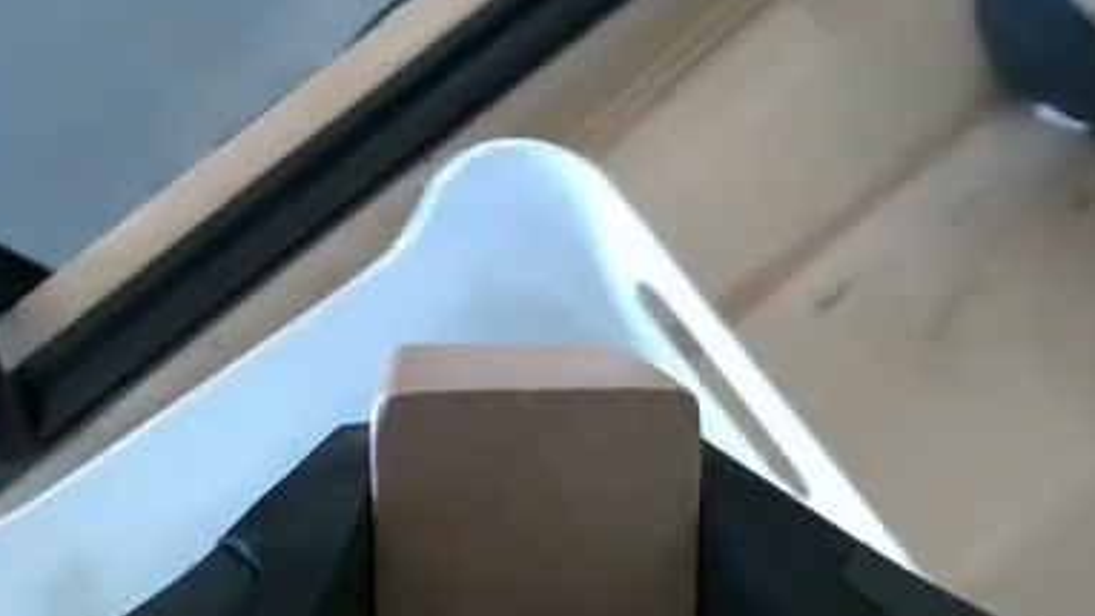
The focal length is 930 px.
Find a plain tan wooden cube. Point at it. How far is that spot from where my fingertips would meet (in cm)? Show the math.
Where the fingertips would meet: at (516, 477), depth ≈ 11.0 cm
Plain tan wooden cube: at (534, 436), depth ≈ 8.3 cm
Forward = object depth - fingertip depth = 8.3 - 11.0 = -2.7 cm
Right of the fingertips ≈ -0.1 cm
Down from the fingertips ≈ -0.8 cm
Distance = √(forward² + right² + down²) = √((-2.7)² + (-0.1)² + (-0.8)²) = 2.8 cm
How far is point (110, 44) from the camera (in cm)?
138.0
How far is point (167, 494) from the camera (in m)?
0.255
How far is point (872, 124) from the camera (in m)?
0.267
